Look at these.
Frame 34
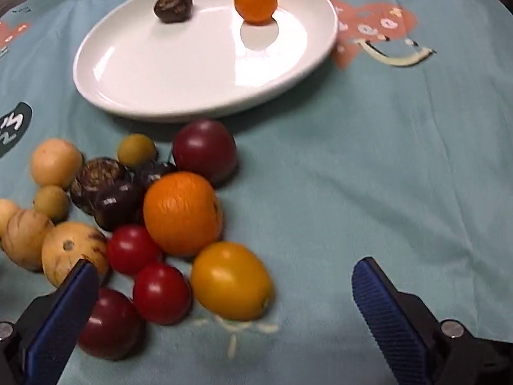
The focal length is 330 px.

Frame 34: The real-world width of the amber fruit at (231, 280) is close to 43 mm.
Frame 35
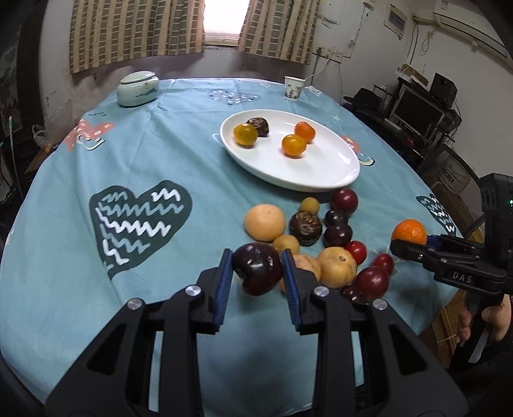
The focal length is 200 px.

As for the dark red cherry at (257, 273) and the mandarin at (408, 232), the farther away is the mandarin.
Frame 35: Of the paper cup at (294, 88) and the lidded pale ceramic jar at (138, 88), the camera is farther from the paper cup.
